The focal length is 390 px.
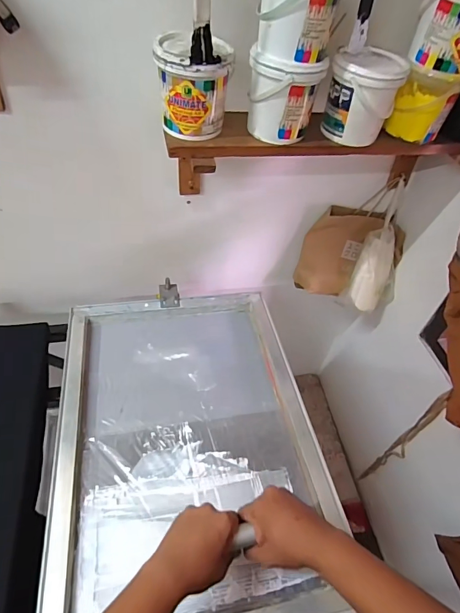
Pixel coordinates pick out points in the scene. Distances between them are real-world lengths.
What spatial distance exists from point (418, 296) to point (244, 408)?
23.20 inches

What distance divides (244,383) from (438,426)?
0.55 meters

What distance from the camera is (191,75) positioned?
58.1cm

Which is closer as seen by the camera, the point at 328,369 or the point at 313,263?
the point at 313,263

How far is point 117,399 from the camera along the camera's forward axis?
774mm

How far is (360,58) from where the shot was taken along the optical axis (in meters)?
0.65

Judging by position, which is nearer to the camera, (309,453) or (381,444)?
(309,453)

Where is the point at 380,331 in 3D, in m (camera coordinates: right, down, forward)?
(0.475, 0.079, 1.234)

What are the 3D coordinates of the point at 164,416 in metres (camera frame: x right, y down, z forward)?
(-0.129, 0.215, 0.760)

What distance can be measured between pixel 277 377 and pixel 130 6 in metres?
0.75

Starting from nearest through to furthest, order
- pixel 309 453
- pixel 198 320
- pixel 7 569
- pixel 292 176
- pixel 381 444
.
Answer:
pixel 7 569, pixel 309 453, pixel 198 320, pixel 292 176, pixel 381 444

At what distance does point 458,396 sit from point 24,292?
111.3cm

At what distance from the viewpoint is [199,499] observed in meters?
0.66

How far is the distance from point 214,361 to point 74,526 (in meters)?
0.39

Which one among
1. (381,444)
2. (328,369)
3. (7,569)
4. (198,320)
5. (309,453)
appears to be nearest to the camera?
(7,569)

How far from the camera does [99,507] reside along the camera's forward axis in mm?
635

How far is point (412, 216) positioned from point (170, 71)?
29.00 inches

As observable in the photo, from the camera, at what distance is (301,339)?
5.191 ft

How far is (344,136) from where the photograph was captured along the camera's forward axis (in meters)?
0.70

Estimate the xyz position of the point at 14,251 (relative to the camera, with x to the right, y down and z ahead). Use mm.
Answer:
(-595, -151, 1074)

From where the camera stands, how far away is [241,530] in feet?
1.70

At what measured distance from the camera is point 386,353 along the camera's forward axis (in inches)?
48.21

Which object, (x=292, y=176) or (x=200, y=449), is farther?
(x=292, y=176)
